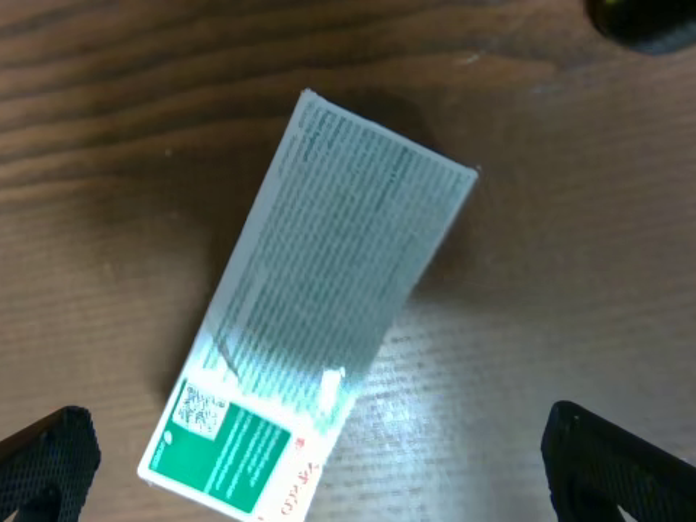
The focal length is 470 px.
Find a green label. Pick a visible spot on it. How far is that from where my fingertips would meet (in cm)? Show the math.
Where the fingertips would meet: at (303, 428), depth: about 9.5 cm
Green label: at (219, 450), depth: about 13.6 cm
Ahead = object depth - fingertip depth = 13.6 - 9.5 = 4.1 cm
Right of the fingertips: about -2.5 cm
Down from the fingertips: about 2.1 cm
Total distance = sqrt(ahead^2 + right^2 + down^2) = sqrt(4.1^2 + (-2.5)^2 + 2.1^2) = 5.2 cm
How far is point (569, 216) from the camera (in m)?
0.15
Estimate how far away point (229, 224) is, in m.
0.16
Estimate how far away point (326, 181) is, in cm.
12.2
